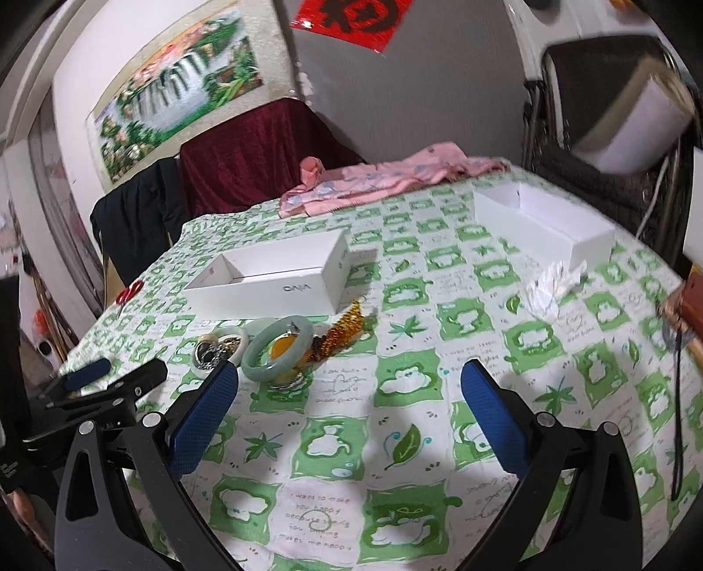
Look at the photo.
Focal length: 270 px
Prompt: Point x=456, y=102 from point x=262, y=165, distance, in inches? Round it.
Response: Around 25 inches.

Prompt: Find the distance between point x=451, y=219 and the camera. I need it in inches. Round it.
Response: Around 14 inches.

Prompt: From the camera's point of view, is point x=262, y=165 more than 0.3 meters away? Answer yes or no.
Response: Yes.

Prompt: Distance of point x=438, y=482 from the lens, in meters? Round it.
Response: Around 0.11 meters.

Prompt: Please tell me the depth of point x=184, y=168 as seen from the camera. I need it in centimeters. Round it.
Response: Around 69 centimeters.

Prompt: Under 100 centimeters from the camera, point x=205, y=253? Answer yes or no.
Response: Yes.

